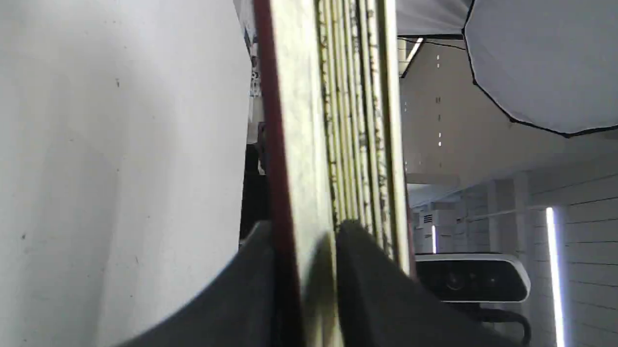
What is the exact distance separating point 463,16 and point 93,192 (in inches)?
86.93

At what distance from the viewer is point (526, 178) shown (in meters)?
4.785

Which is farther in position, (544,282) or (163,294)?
(544,282)

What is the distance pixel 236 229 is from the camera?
26.74 inches

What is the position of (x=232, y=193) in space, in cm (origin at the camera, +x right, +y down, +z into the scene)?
(-10.7, 2.8, 61.9)

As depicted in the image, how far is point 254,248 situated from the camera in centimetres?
9.9

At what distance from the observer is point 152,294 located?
11.91 inches

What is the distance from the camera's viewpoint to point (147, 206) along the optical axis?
282 mm

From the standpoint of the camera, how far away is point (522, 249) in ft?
15.520

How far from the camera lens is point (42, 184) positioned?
0.169 m

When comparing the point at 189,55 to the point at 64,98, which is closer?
the point at 64,98

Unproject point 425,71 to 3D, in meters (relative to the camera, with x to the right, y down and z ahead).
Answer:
(1.655, -1.449, 6.215)

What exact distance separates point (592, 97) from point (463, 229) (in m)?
3.963

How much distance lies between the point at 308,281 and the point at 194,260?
1.106 ft

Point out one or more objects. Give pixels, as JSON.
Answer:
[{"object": "cream leaf", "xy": [299, 143]}]

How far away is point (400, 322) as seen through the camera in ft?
0.230

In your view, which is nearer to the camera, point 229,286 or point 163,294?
point 229,286

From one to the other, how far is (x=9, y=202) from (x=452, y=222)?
6.131m
